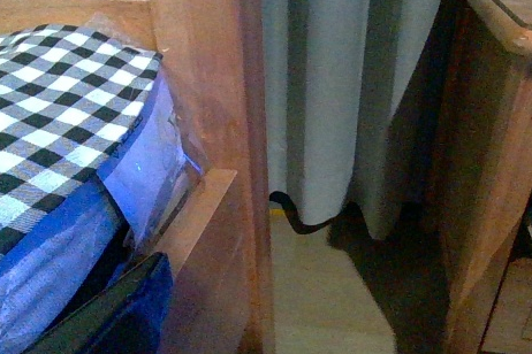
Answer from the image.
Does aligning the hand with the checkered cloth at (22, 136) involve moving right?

No

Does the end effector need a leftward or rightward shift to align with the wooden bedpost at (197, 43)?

left

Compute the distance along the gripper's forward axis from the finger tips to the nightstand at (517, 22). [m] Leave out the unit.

0.300

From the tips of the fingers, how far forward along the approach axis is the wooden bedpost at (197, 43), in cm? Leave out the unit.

22.0

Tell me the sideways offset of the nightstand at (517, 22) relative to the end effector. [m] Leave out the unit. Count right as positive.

+0.157

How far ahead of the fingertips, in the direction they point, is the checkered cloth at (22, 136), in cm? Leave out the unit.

11.1

